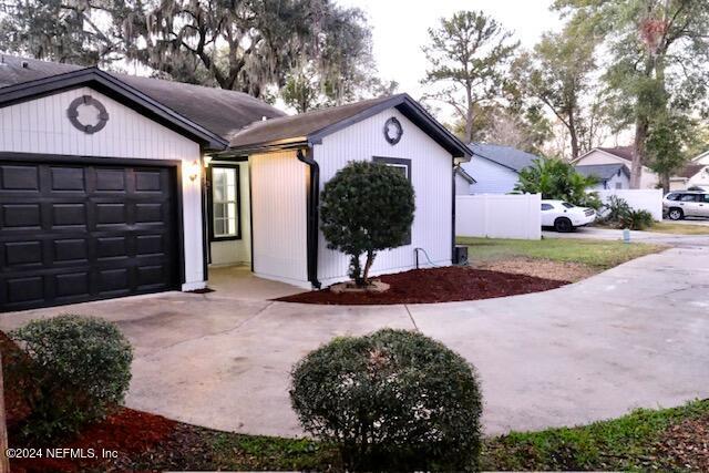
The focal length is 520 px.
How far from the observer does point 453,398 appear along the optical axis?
2.63 m

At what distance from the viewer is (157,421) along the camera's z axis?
367 centimetres

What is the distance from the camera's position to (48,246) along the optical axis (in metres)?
7.41

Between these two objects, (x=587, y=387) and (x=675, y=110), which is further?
(x=675, y=110)

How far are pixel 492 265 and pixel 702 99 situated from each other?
22533mm

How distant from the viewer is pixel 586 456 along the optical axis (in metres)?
3.20

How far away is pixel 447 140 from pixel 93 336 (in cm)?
897

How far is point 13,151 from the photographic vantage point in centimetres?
698

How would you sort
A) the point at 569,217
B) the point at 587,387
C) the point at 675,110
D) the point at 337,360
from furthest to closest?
the point at 675,110
the point at 569,217
the point at 587,387
the point at 337,360

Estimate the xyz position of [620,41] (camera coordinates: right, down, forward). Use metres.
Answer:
(13.74, -10.06, 26.67)

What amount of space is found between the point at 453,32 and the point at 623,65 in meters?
11.0

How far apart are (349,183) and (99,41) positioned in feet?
50.6

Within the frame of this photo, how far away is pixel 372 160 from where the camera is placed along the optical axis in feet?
32.6

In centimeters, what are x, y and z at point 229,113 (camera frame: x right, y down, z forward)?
(-310, -306, 1287)

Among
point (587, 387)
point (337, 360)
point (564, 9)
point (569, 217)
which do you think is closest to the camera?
point (337, 360)

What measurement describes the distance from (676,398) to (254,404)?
3.39 meters

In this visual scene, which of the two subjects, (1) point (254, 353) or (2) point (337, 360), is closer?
(2) point (337, 360)

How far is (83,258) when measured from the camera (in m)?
7.73

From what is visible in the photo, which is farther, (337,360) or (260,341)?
(260,341)

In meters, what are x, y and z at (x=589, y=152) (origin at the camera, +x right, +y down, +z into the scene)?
(19.99, -7.15, 43.91)

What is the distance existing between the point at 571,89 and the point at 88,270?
3993 centimetres

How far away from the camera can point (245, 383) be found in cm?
449

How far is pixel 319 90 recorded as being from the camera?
27531 millimetres
